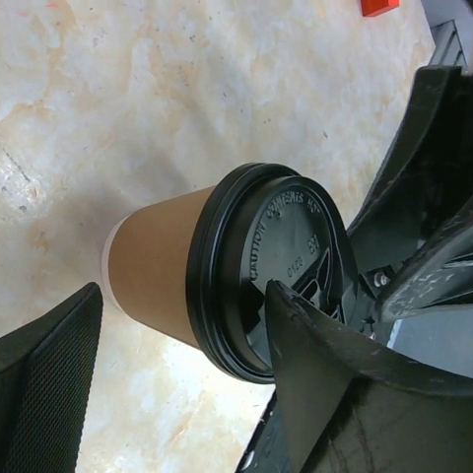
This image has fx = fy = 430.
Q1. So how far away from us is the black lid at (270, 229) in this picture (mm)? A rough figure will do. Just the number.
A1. 154

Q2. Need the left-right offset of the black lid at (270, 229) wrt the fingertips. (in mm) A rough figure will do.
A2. right by 31

